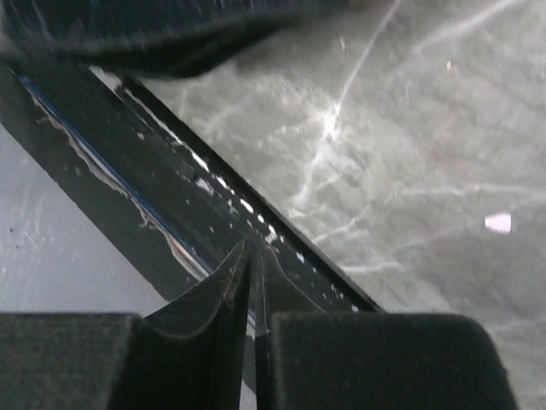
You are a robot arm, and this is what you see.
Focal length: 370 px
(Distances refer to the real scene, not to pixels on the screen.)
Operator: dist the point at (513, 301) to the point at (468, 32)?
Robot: 11.6 centimetres
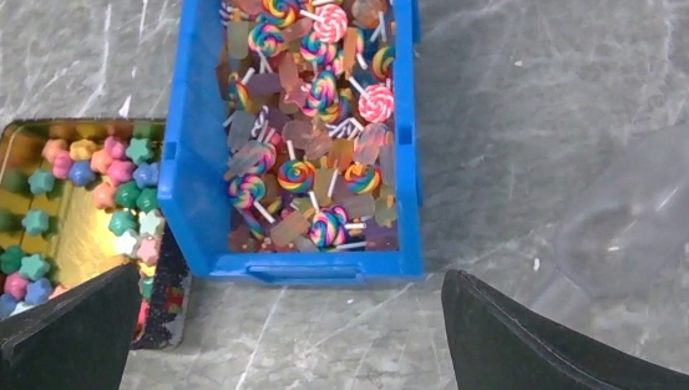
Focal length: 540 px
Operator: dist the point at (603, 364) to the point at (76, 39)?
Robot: 56.1 centimetres
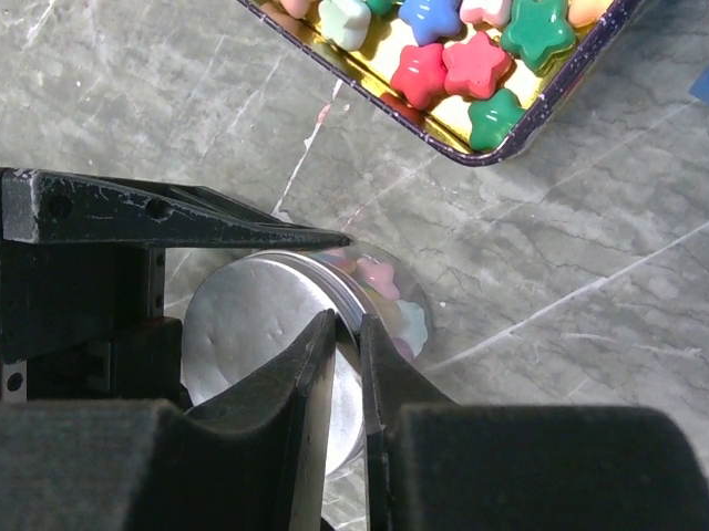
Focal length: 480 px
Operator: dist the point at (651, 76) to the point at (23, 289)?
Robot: 21.9 centimetres
